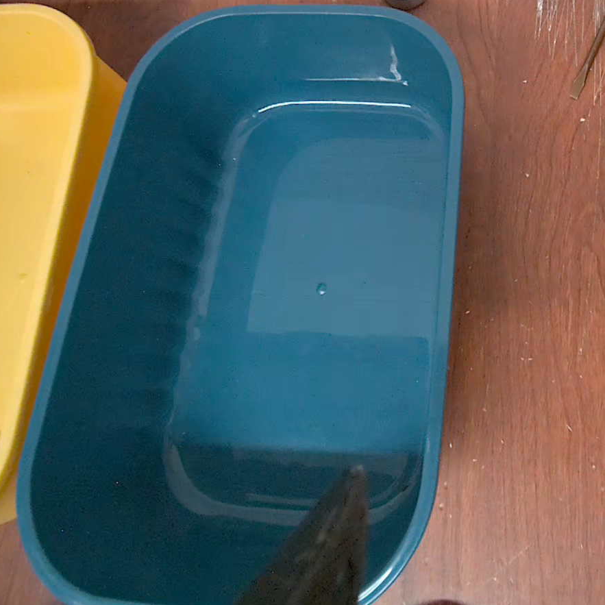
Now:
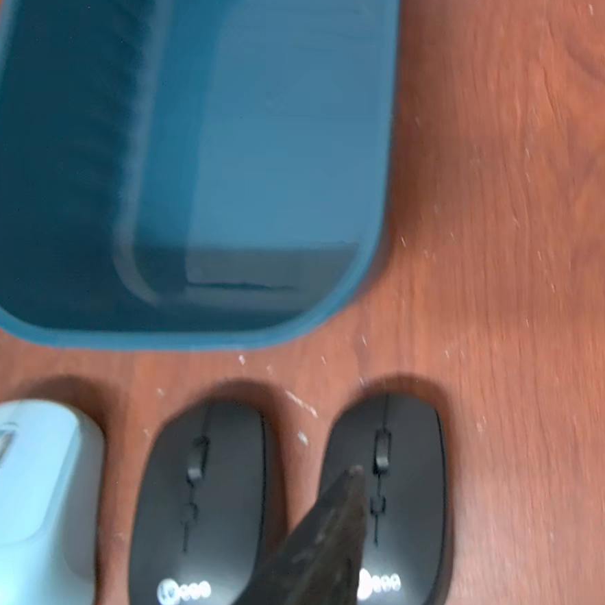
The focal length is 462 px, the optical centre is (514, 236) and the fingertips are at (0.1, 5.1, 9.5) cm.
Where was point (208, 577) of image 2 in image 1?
out of view
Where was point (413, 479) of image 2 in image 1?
out of view
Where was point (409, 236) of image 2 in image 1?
[457, 440]
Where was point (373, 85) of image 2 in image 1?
[424, 274]
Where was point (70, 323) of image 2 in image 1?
[115, 591]
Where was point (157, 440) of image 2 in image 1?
out of view
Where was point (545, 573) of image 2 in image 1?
out of view
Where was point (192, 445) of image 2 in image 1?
out of view
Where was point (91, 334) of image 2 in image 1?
[135, 604]
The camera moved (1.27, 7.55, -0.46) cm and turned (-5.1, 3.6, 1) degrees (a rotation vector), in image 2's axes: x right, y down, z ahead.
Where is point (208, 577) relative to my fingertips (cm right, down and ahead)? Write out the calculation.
Match in image 1: out of view, so can't triangulate
Estimated depth ≈ 18.5 cm
Right of the camera ≈ -12.3 cm
Down from the camera ≈ 12.8 cm
From the fingertips = (right, down, depth) - fingertips = (-12.3, 12.8, 18.5) - (0.1, 5.1, 9.5) = (-12.4, 7.7, 9.0) cm
Between the fingers? no
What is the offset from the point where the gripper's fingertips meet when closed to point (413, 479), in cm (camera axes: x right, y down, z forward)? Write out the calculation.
Match in image 1: out of view, so can't triangulate
Estimated depth ≈ 19.7 cm
Right of the camera ≈ -4.3 cm
Down from the camera ≈ 9.7 cm
From the fingertips = (right, down, depth) - fingertips = (-4.3, 9.7, 19.7) - (0.1, 5.1, 9.5) = (-4.4, 4.6, 10.2) cm
Between the fingers? no
